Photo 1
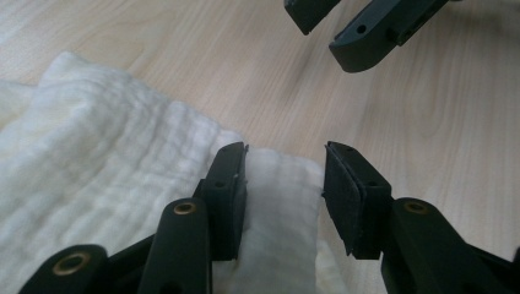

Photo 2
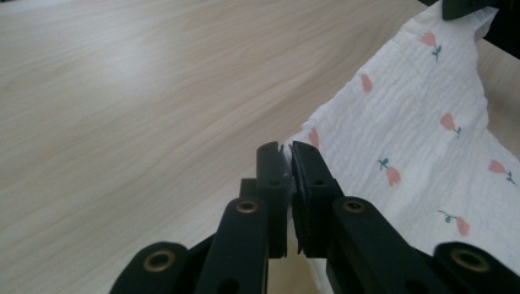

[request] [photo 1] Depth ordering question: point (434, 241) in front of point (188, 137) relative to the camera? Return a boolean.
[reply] true
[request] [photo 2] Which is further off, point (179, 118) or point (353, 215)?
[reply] point (179, 118)
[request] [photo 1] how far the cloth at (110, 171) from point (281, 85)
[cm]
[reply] 9.4
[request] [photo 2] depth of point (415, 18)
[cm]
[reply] 23.8
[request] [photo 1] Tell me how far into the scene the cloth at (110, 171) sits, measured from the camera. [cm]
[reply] 9.2
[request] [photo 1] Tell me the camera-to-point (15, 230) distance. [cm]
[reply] 7.6
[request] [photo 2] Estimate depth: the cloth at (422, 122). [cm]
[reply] 23.6
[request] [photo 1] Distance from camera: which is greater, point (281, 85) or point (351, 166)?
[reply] point (281, 85)
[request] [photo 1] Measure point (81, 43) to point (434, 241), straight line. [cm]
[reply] 17.4
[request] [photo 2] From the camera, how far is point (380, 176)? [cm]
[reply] 19.7
